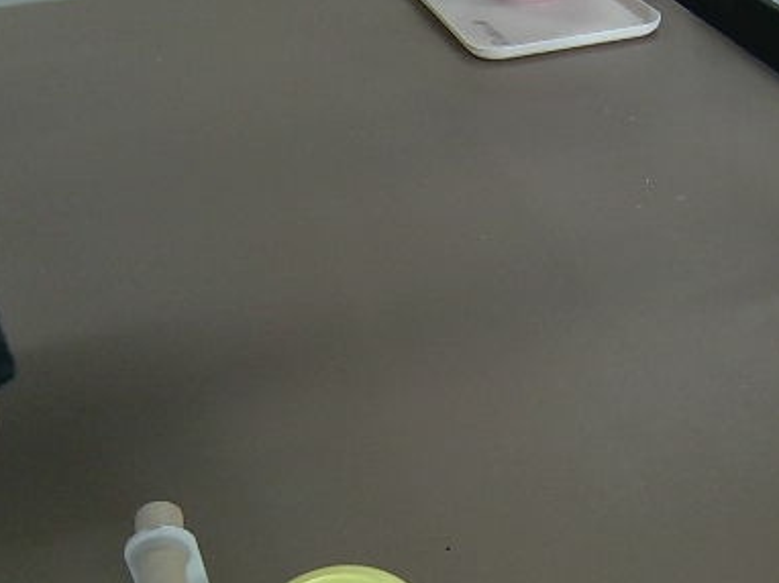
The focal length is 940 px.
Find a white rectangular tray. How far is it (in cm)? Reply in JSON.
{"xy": [596, 11], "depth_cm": 105.2}
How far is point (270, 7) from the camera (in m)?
1.11
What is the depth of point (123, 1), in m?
1.14
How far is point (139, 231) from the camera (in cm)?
73.7
